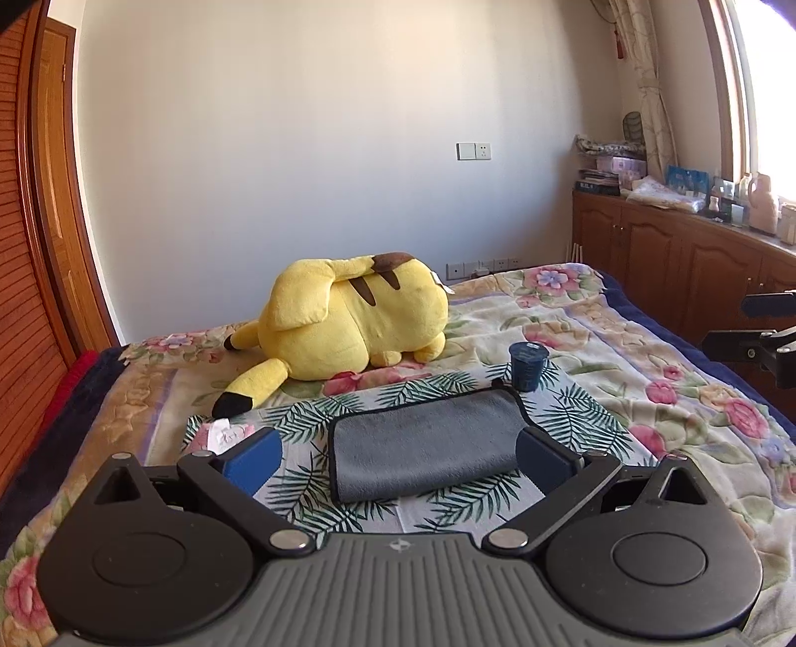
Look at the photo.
Prompt: Camera-wise, the floral blanket at [650, 389] or the grey towel, which is closer? Format: JSON
Response: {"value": "grey towel"}

Prompt: Please, the length of the dark blue cup, in cm? Format: JSON
Response: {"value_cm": 8.2}

Prompt: Where along the depth axis is the dark blue cup, counting from the camera, in cm? Format: JSON
Response: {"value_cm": 56.5}

